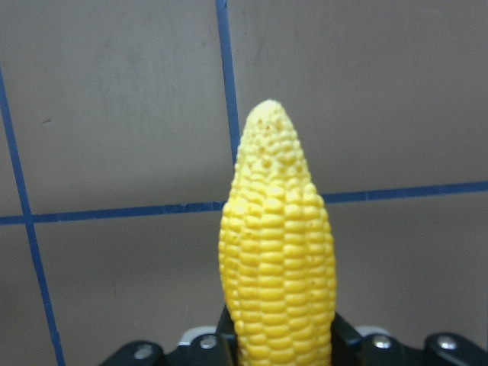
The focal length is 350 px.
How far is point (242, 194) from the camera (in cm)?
12.1
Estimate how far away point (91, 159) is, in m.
0.36
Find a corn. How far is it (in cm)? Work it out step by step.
Position in the image: (277, 261)
Endpoints: (219, 233), (330, 233)
Size in the image = 330 − 219 = 111 px
True size ≈ 3.8 cm
Depth = focal length × true size / size in the image = 350 × 3.8 / 111 = 12.0 cm
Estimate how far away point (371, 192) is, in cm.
32.8
